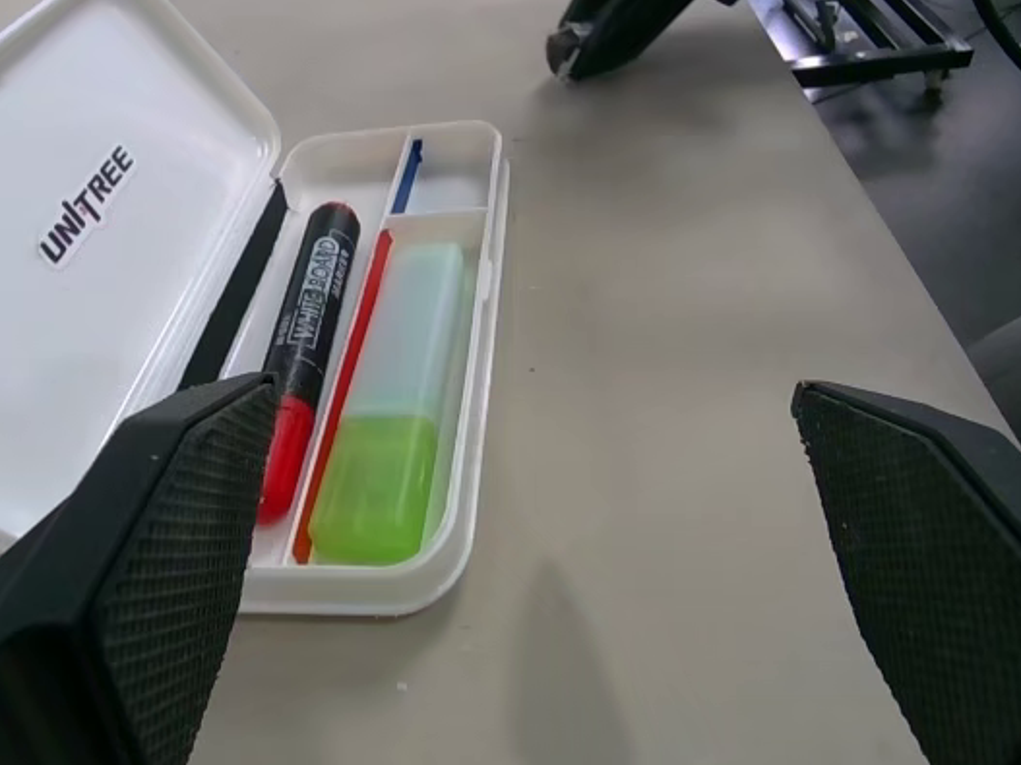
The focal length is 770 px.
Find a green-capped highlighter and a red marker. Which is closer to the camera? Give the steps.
Green-capped highlighter: pixel (369, 512), depth ≈ 18.4 cm
Red marker: pixel (305, 328), depth ≈ 23.1 cm
Comparison: 18.4 < 23.1
Answer: green-capped highlighter
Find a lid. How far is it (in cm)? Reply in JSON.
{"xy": [68, 188], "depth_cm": 21.8}
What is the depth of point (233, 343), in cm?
24.9
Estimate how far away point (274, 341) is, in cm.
23.2
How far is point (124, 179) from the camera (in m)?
0.24
